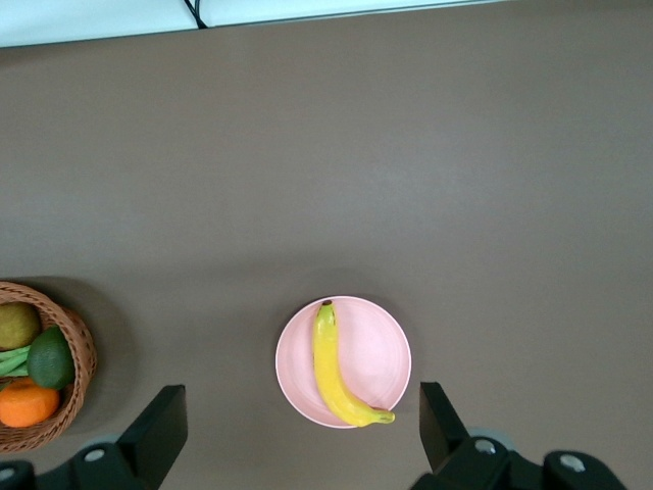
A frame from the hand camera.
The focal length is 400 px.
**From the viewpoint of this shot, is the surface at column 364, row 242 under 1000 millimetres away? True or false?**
True

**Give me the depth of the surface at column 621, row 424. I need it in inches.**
Roughly 23.1 inches.

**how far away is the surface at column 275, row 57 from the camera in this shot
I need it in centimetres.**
Depth: 57.4 centimetres.

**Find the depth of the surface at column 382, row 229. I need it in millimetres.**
About 582 millimetres.

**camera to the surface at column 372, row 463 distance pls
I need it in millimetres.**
Roughly 605 millimetres from the viewpoint.

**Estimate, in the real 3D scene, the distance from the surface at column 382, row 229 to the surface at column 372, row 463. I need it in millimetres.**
Roughly 362 millimetres.

